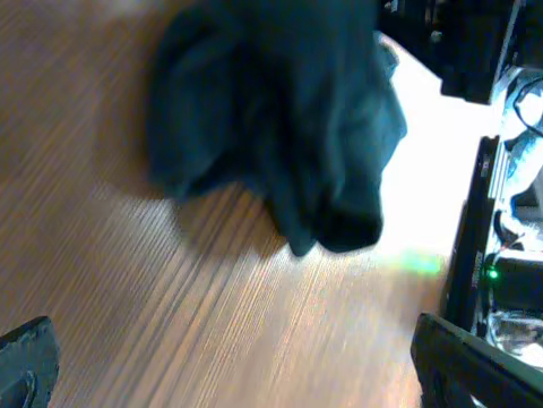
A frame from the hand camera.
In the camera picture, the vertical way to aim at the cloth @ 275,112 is up.
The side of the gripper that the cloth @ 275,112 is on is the right.
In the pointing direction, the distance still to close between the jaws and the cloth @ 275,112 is 4.4 in.
